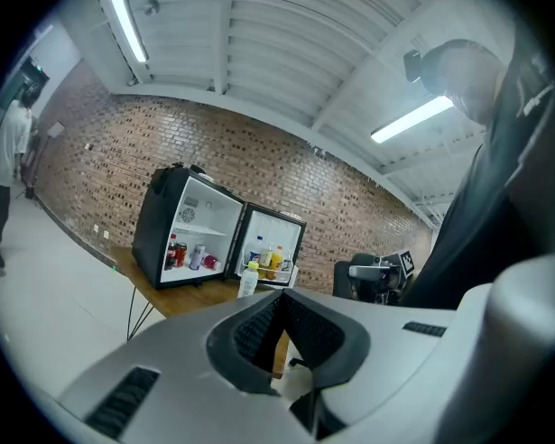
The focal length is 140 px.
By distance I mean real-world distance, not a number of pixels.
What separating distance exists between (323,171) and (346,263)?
1333 mm

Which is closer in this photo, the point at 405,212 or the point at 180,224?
the point at 180,224

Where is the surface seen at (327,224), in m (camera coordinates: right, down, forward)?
(0.695, 0.033, 1.843)

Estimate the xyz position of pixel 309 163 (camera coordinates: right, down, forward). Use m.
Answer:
(0.437, -0.808, 1.772)

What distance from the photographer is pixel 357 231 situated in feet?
6.57

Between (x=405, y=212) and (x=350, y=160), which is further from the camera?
(x=405, y=212)

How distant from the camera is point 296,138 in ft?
5.67

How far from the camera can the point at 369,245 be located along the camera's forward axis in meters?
2.09

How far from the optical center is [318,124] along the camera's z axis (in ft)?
5.68

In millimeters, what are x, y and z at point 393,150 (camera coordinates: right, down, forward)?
(1963, -1206, 1710)

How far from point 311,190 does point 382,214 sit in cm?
157.9

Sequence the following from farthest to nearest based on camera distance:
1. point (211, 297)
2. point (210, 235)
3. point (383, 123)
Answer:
point (383, 123)
point (210, 235)
point (211, 297)

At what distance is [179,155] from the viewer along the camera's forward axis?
1334 mm

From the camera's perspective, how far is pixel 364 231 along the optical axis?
6.702 feet

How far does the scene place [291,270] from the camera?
0.83 m

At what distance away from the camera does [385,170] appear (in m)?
2.14

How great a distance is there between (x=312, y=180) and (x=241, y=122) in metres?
1.24

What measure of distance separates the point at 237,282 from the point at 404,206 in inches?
143.45

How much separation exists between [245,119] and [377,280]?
208.6 centimetres

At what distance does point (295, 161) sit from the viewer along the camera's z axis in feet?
5.64

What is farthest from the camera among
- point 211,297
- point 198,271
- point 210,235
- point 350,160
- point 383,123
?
point 350,160

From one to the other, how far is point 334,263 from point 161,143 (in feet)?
9.37

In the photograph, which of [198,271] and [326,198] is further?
[326,198]
